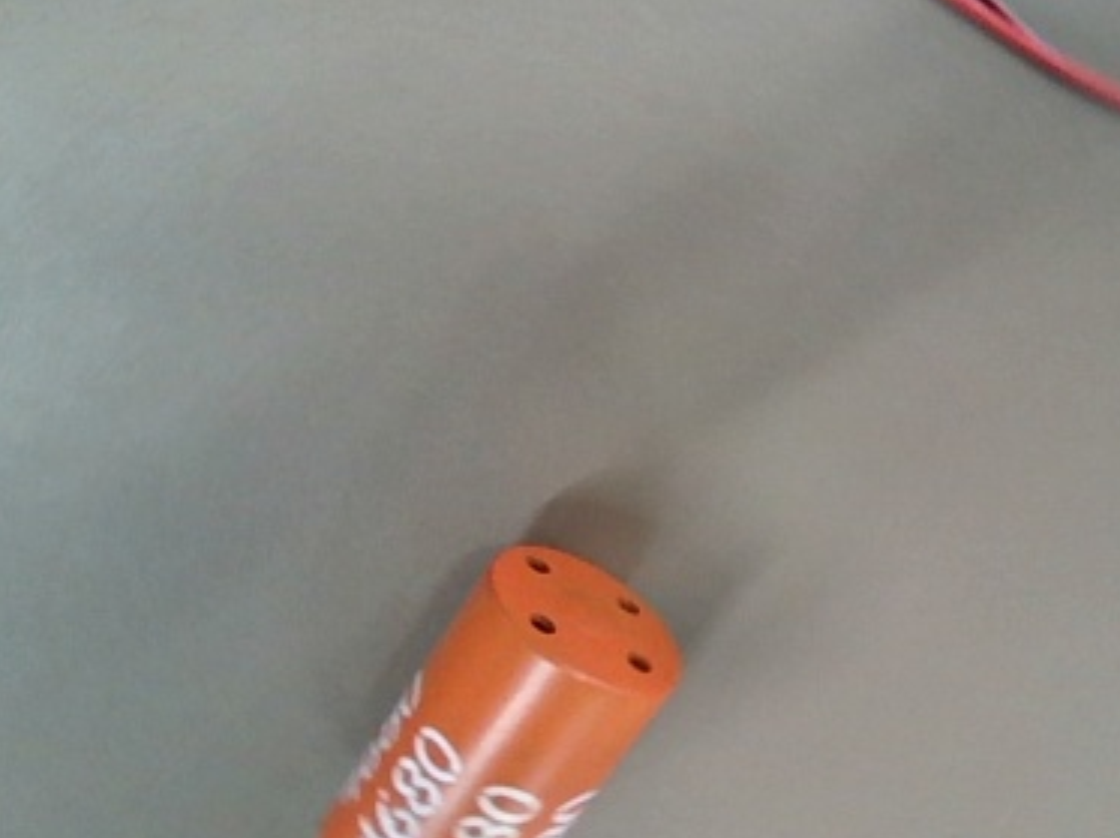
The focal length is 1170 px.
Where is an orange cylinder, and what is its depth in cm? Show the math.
Location: (550, 671)
Opposite edges: (403, 698), (572, 819)
Size in the image = sqrt((572 - 403)^2 + (819 - 698)^2) = 208 px
Real size ≈ 4.1 cm
Depth = focal length * real size / size in the image = 1170 * 4.1 / 208 = 23.1 cm
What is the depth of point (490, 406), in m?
0.238
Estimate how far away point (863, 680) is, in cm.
27.3
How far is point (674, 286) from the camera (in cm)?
23.1
